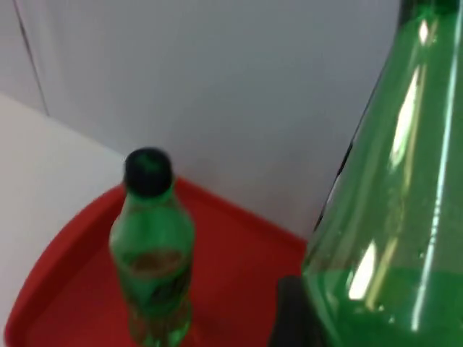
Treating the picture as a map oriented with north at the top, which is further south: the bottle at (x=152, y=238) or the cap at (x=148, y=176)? the bottle
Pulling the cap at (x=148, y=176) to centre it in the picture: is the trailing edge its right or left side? left
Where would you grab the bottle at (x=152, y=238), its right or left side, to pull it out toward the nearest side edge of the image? left
